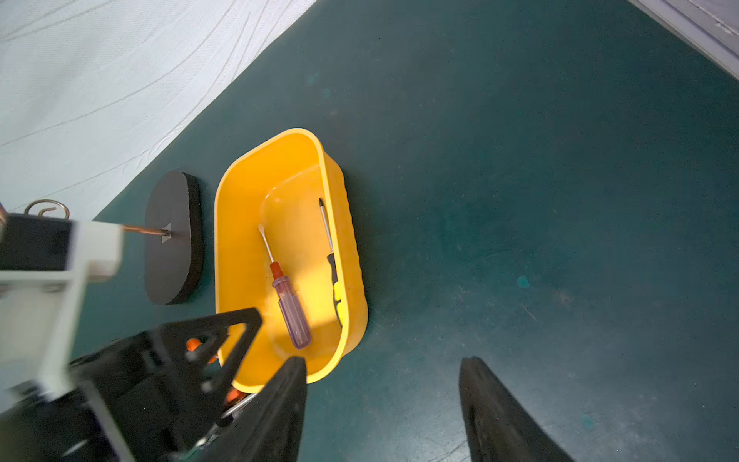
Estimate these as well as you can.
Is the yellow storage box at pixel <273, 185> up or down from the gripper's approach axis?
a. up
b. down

b

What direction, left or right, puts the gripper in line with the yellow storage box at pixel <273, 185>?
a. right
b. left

b

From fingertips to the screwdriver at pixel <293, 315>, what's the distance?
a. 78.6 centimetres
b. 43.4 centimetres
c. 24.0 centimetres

c

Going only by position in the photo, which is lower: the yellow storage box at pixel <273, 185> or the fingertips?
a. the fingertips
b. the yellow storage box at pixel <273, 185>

a

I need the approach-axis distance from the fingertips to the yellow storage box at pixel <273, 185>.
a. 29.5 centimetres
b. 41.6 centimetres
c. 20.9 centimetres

a

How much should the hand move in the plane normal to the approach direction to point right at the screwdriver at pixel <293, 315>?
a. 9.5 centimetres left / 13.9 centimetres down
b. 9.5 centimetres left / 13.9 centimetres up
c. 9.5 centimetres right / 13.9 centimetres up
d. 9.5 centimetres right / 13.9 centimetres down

a

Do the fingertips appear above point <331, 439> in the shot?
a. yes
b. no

a

